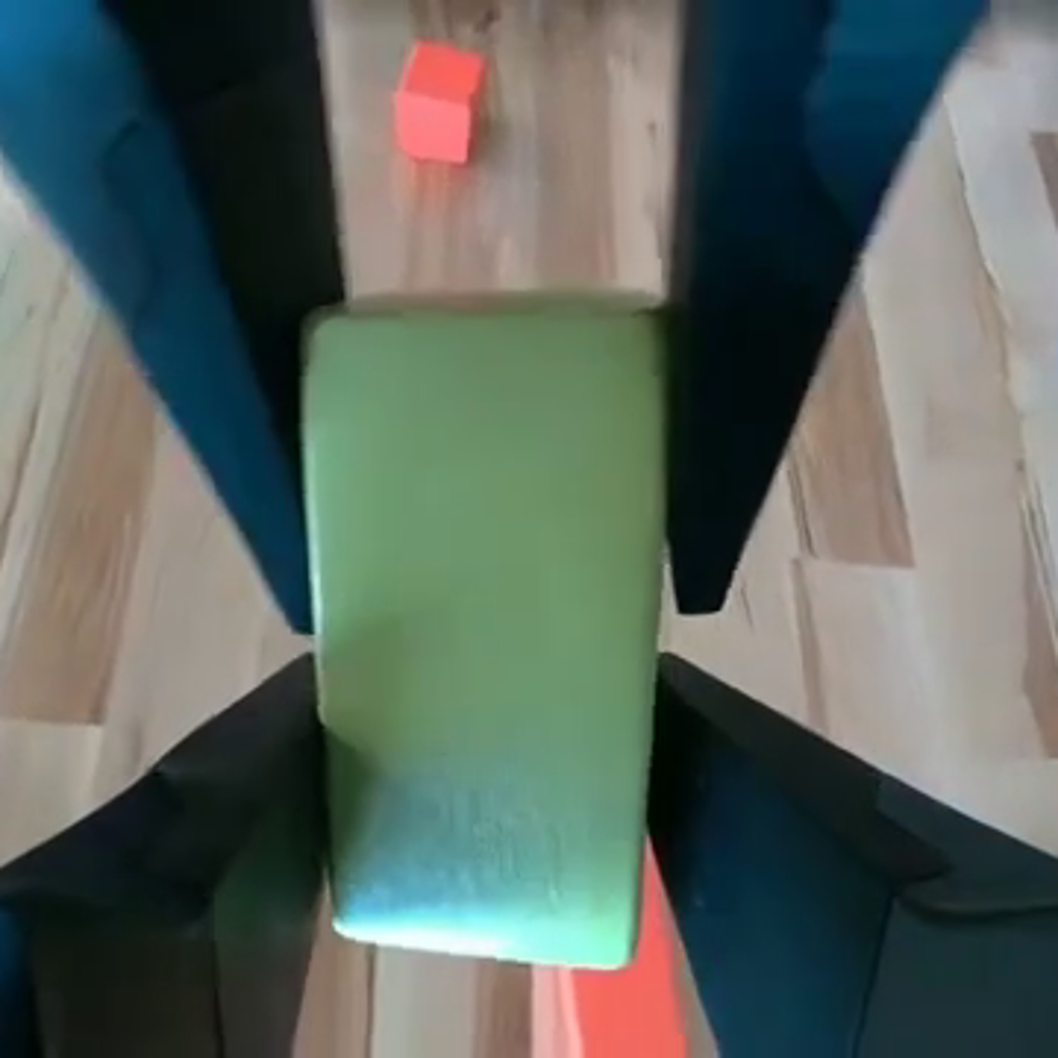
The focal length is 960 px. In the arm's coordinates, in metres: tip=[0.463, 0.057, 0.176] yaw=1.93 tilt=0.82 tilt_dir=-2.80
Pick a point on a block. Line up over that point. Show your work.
Block: at (489, 615)
Spot straight below the gripper: (497, 704)
Gap right in the image ≈ -0.004 m
Gap up in the image ≈ -0.003 m
Image right, in the arm's axes = (cos(yaw), sin(yaw)) = (cos(1.93), sin(1.93)) = (-0.352, 0.936)
Image up, in the arm's axes = (-sin(yaw), cos(yaw)) = (-0.936, -0.352)
Move = gap right × image right + gap up × image up = -0.004 × (-0.352, 0.936) + (-0.003) × (-0.936, -0.352) = (0.004, -0.003) m
Goal = tip + move = (0.463, 0.057) + (0.004, -0.003) = (0.467, 0.054) m
Distance to move = √(0.004² + (-0.003)²) = 0.005 m
Lined up already (within 0.02 m)? 0.005 < 0.02, so yes
